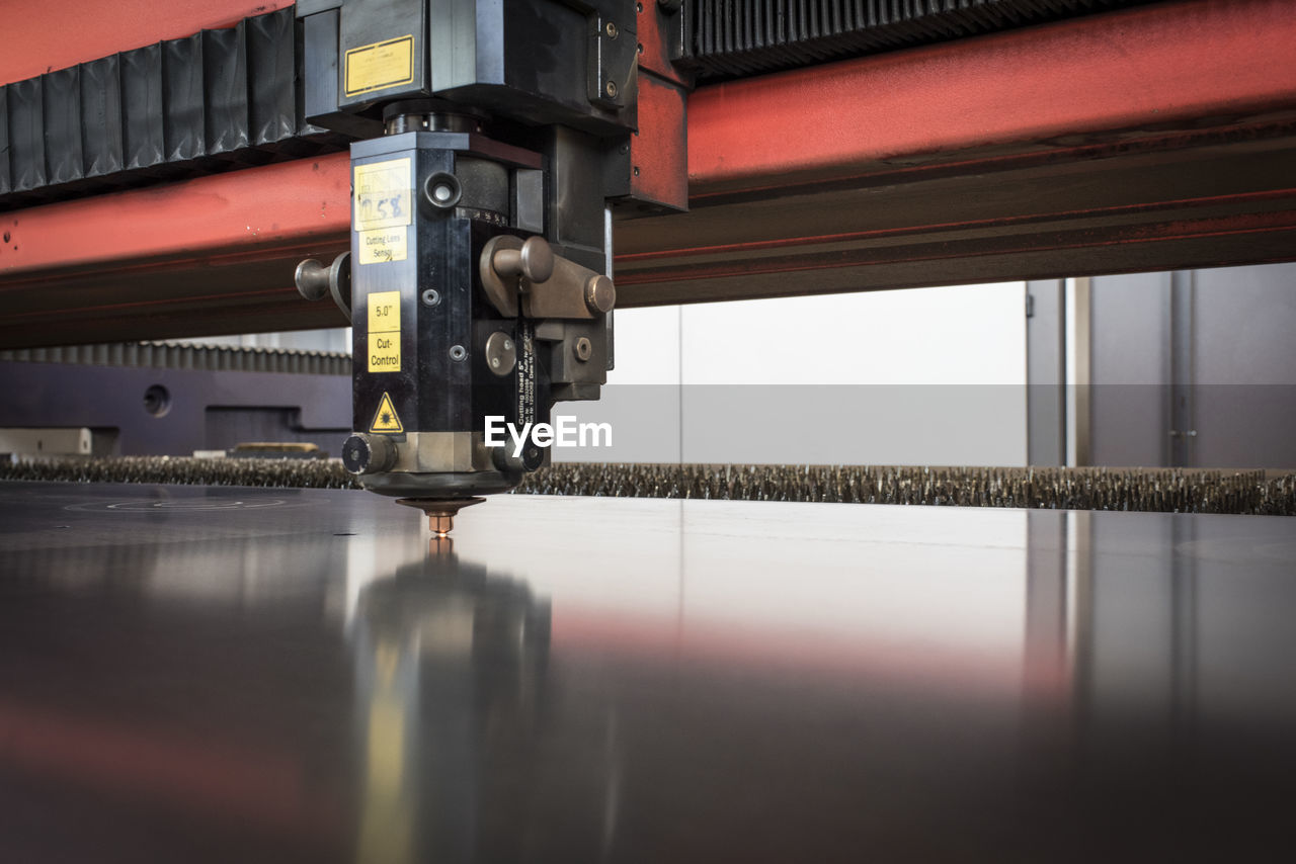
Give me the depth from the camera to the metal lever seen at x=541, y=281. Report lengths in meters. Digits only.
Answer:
0.999
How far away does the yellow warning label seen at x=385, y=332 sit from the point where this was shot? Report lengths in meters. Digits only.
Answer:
1.006
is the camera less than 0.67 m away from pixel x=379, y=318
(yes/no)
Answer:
no
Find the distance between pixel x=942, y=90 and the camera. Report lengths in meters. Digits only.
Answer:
1.243
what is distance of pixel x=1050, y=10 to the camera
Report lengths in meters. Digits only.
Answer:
1.188
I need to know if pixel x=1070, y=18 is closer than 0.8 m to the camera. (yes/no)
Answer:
no
